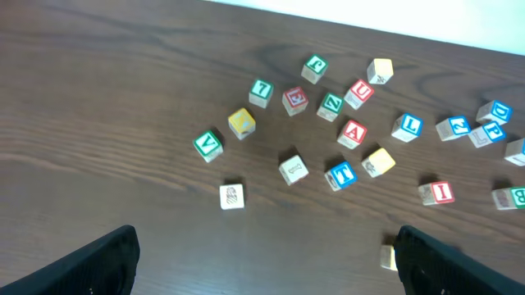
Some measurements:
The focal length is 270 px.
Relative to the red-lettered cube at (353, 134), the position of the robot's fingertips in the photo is lower.
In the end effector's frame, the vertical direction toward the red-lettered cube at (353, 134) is down.
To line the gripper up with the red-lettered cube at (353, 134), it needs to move 5.2 inches to the right.
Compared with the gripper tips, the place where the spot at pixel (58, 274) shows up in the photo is lower.
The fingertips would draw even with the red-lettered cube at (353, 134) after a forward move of 11.7 inches.
